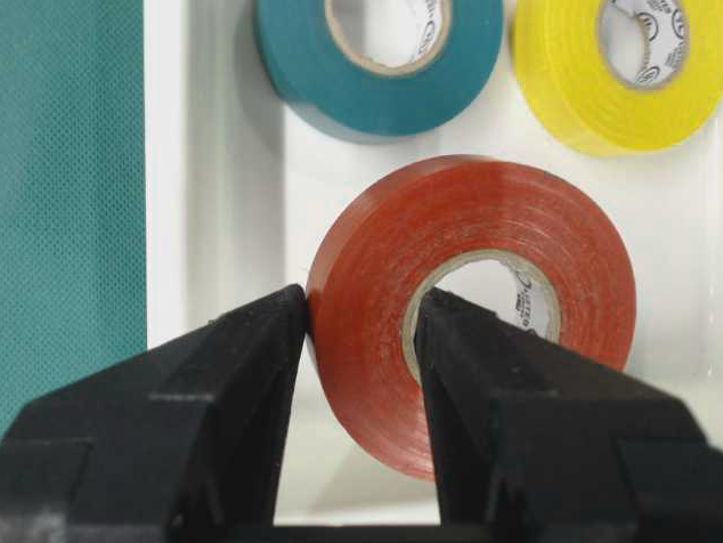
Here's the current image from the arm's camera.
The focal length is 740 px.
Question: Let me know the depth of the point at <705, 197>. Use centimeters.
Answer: 27.2 cm

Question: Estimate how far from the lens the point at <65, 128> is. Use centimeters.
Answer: 20.5 cm

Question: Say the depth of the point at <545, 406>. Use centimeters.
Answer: 8.2 cm

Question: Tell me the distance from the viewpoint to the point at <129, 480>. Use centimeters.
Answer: 7.0 cm

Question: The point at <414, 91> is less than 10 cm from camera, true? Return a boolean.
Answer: false

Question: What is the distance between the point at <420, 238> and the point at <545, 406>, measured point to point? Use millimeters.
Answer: 78 mm

